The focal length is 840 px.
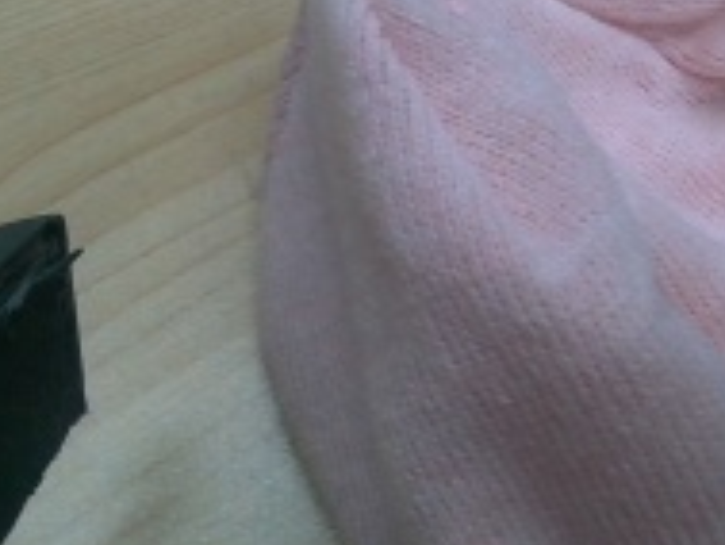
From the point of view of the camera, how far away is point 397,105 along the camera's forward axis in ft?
0.42

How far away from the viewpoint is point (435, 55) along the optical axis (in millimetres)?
130

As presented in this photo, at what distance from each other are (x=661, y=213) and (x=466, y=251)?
5.7 centimetres

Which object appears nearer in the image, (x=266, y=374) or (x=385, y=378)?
(x=385, y=378)

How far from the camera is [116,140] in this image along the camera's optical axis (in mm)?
165

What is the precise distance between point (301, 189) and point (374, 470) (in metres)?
0.05

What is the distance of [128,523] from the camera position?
0.14 meters

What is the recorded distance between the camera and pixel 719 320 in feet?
0.49

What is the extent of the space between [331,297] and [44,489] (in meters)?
0.06

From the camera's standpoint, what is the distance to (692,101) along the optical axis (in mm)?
175

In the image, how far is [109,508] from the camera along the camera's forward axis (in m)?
0.14

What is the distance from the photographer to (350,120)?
0.13 meters

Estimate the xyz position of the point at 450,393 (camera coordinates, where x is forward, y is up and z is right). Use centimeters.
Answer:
(12.4, -1.7, 1.3)

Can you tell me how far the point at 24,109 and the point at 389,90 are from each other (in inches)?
3.17

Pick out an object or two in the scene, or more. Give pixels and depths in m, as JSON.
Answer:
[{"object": "soft pink knitted beanie", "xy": [703, 243], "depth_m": 0.155}]

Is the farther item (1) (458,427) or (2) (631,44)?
(2) (631,44)

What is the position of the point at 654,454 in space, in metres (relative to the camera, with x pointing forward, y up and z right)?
(0.096, -0.021, 0.033)

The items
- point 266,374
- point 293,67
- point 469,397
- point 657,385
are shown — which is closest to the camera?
point 657,385
